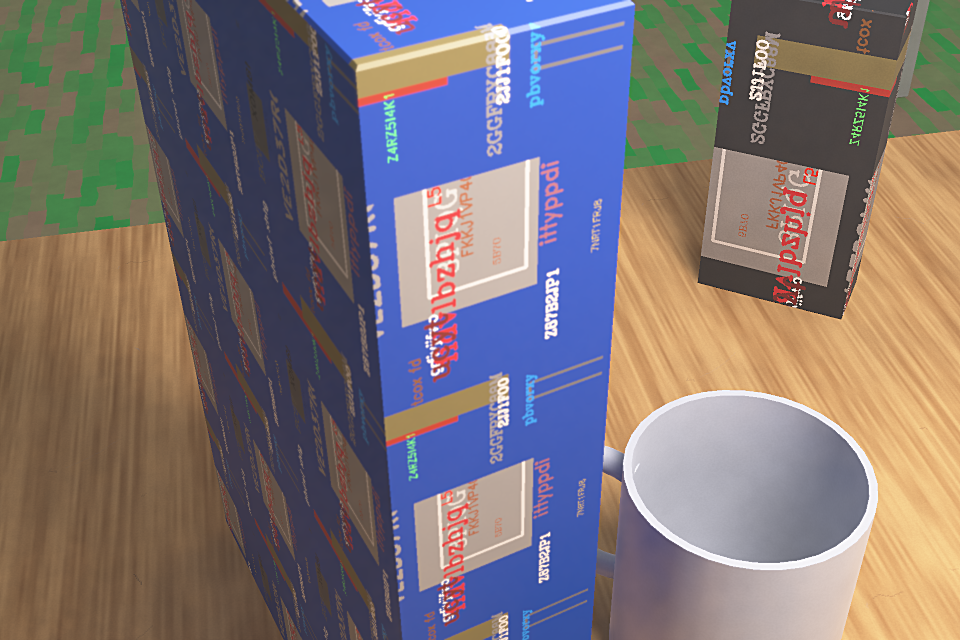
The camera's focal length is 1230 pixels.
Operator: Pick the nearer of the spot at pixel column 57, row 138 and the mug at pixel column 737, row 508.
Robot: the mug at pixel column 737, row 508
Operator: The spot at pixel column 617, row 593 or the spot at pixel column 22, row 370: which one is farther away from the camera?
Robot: the spot at pixel column 22, row 370
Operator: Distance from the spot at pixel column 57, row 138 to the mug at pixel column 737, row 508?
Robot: 1801 millimeters
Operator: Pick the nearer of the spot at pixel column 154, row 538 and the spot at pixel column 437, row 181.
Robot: the spot at pixel column 437, row 181
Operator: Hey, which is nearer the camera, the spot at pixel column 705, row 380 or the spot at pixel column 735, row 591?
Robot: the spot at pixel column 735, row 591
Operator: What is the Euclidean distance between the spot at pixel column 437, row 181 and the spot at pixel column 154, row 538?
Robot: 366 millimeters
